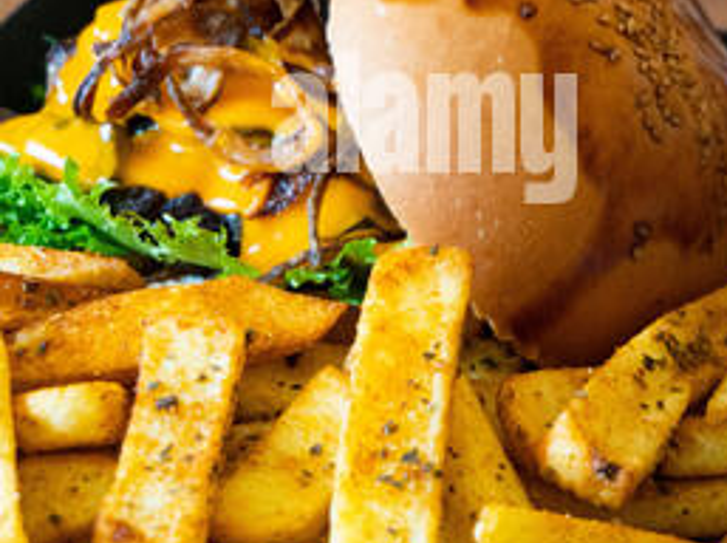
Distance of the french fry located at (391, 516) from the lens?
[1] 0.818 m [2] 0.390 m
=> 2
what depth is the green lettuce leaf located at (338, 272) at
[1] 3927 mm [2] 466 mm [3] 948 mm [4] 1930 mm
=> 2
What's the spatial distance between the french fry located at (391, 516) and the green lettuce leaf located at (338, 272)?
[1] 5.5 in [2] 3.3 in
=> 2
